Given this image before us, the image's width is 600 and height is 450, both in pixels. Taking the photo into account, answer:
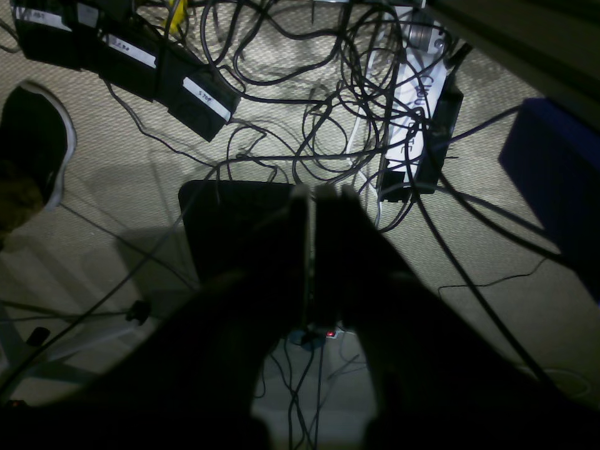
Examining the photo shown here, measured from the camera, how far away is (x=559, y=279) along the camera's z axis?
833 millimetres

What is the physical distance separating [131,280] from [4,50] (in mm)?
585

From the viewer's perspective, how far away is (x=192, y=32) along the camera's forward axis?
23.42 inches

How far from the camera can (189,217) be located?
31.88 inches

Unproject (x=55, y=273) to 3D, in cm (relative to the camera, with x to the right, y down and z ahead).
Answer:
(-69.4, 13.9, 101.5)

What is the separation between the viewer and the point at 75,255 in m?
0.96

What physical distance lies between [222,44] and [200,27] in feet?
0.14

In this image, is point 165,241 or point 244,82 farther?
point 165,241

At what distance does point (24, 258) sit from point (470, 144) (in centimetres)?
117.8

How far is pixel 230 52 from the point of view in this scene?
606 mm

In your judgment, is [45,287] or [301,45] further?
[45,287]

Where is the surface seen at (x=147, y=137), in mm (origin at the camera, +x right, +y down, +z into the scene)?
(-313, -180, 730)

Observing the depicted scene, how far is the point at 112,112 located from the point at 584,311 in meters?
1.27

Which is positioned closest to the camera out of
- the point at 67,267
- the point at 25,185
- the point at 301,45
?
the point at 301,45

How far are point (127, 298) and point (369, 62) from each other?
0.93m

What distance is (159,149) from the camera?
2.428ft

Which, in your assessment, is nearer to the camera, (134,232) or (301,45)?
(301,45)

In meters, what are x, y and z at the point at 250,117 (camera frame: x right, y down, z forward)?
(-0.094, -0.208, 0.673)

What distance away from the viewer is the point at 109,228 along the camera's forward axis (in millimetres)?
886

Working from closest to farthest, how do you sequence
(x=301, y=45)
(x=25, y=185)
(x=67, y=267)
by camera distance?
(x=301, y=45), (x=25, y=185), (x=67, y=267)

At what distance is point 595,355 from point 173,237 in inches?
51.14

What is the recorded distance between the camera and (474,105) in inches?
24.02

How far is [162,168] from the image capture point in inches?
30.24
